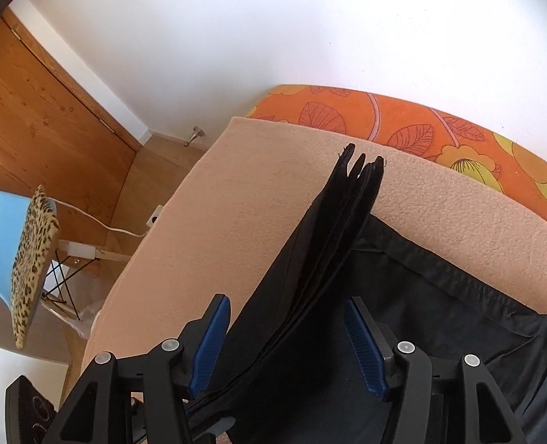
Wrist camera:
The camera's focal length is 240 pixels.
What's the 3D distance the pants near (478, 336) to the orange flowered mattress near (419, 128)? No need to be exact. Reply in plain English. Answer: The Euclidean distance from the pants near (478, 336) to the orange flowered mattress near (419, 128) measures 21 centimeters.
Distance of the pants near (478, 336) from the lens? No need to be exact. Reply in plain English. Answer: Along the camera's viewing axis, the pants near (478, 336) are 10 centimeters out.
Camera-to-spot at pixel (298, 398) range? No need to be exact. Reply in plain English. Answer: The spot at pixel (298, 398) sits 13 centimeters from the camera.
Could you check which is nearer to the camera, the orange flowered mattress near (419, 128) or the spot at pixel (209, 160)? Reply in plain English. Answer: Looking at the orange flowered mattress near (419, 128) and the spot at pixel (209, 160), what sits nearer the lens is the orange flowered mattress near (419, 128).
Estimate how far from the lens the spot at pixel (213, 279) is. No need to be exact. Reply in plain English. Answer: Along the camera's viewing axis, the spot at pixel (213, 279) is 21 centimeters out.
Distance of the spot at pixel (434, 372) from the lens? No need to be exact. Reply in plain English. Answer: The scene depth at the spot at pixel (434, 372) is 6 centimeters.
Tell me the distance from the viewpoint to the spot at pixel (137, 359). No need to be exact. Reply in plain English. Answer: The range from the camera to the spot at pixel (137, 359) is 7 centimeters.
